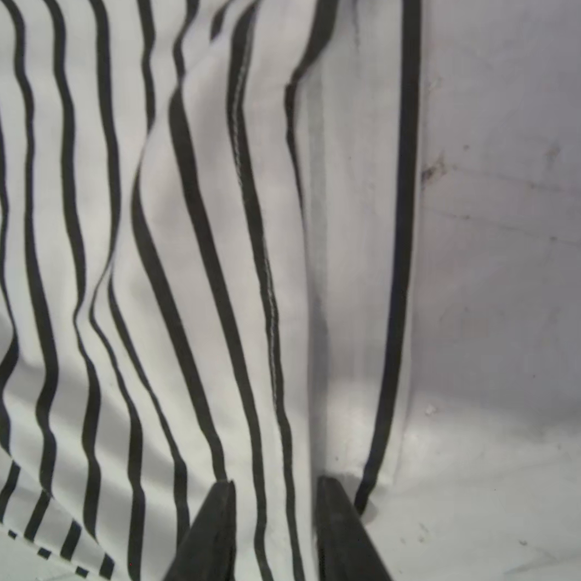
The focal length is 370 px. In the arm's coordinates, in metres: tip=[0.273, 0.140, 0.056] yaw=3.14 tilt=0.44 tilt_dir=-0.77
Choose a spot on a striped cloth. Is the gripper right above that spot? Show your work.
Striped cloth: at (83, 274)
Where the gripper would land: (303, 423)
Error right in the image ≈ -0.092 m
Error up in the image ≈ 0.046 m
Image right, in the arm's axes = (cos(yaw), sin(yaw)) = (cos(3.14), sin(3.14)) = (-1.000, 0.002)
Image up, in the arm's axes = (-sin(yaw), cos(yaw)) = (-0.002, -1.000)
Move = error right * image right + error up * image up = -0.092 * (-1.000, 0.002) + 0.046 * (-0.002, -1.000) = (0.092, -0.046) m
Goal = tip + move = (0.273, 0.140) + (0.092, -0.046) = (0.365, 0.094) m
Length of the move = sqrt(0.092^2 + (-0.046)^2) = 0.103 m
Lined up (within 0.02 m)? 0.103 >= 0.02, so no
